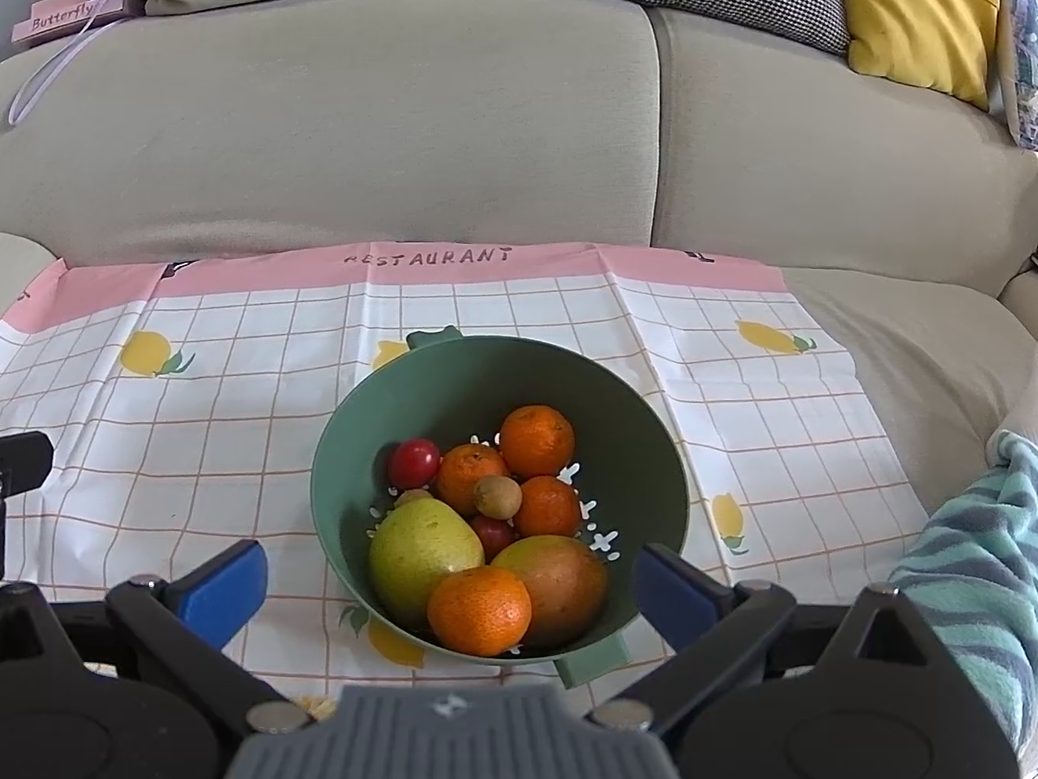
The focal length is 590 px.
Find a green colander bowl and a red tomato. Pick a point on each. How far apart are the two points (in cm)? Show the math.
Green colander bowl: pixel (453, 387), depth ≈ 37.0 cm
Red tomato: pixel (414, 462), depth ≈ 35.5 cm
Gap in the image plane ≈ 5.1 cm
Depth gap = 37.0 - 35.5 = 1.5 cm
Distance = sqrt(gap in the image plane^2 + depth gap^2) = sqrt(5.1^2 + 1.5^2) = 5.3 cm
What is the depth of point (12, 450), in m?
0.139
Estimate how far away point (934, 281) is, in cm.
66.4
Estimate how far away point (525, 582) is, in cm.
28.3
